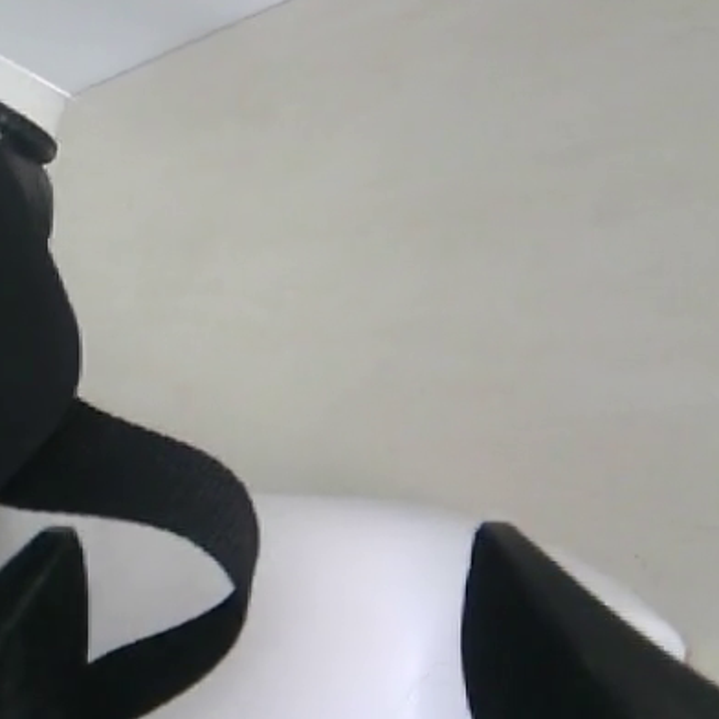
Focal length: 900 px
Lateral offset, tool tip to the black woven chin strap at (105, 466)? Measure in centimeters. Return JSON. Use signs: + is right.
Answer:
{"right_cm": -2.4}
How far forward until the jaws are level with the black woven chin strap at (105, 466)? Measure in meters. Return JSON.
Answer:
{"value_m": 0.014}
